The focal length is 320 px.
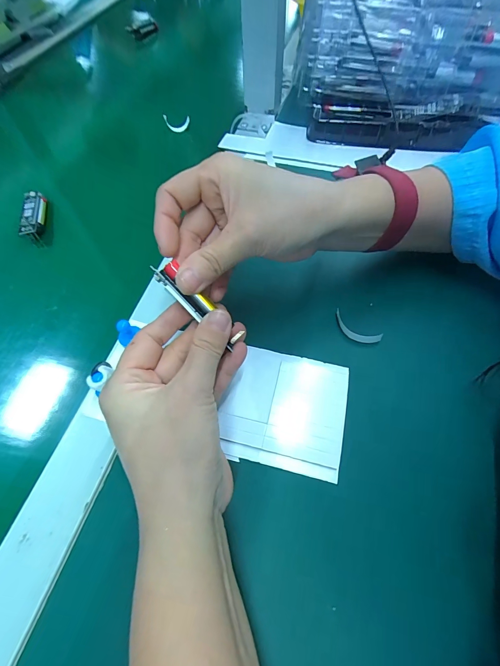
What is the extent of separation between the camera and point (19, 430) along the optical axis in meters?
0.850

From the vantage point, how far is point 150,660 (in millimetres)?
122

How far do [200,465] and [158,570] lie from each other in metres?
0.042

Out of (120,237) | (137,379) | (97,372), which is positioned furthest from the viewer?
(120,237)

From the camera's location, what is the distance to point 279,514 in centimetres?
19.3

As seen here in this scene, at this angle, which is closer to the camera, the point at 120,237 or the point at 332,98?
the point at 332,98

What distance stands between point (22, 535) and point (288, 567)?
0.515 ft

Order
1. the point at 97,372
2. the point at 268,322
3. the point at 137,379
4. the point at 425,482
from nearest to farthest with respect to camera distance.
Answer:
the point at 137,379 < the point at 425,482 < the point at 97,372 < the point at 268,322

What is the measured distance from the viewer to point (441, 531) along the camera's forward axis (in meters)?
0.185

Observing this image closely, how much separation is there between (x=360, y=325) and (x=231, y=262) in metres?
0.126

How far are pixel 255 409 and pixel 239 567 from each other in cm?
8.9

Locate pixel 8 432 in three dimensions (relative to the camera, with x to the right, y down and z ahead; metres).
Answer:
(-0.632, 0.261, 0.843)

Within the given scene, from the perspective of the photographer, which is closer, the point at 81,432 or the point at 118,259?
the point at 81,432

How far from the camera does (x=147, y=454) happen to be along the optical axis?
14.8 centimetres

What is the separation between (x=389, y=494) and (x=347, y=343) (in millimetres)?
106

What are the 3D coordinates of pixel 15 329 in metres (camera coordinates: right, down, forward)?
(-0.606, -0.010, 0.834)

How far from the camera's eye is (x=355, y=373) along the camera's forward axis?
23.5cm

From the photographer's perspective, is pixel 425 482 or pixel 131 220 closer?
pixel 425 482

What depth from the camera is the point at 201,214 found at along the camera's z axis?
0.684ft

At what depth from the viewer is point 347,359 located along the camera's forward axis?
0.794ft

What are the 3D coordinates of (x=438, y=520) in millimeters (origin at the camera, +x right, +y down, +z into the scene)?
(109, 108, 187)

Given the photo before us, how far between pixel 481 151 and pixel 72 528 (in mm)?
372

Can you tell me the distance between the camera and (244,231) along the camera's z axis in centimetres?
18.3
